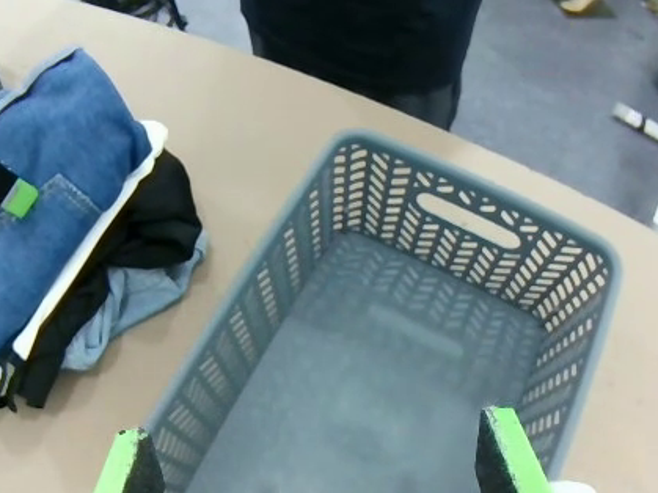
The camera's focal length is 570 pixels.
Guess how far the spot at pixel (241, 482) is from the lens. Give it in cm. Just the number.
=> 39.7
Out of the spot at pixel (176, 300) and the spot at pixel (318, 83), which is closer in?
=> spot at pixel (176, 300)
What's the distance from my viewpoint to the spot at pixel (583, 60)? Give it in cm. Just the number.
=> 192.1
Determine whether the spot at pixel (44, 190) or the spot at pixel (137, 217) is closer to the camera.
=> spot at pixel (44, 190)
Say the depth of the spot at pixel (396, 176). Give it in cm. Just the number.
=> 41.8
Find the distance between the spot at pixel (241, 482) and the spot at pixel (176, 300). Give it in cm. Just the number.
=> 16.1
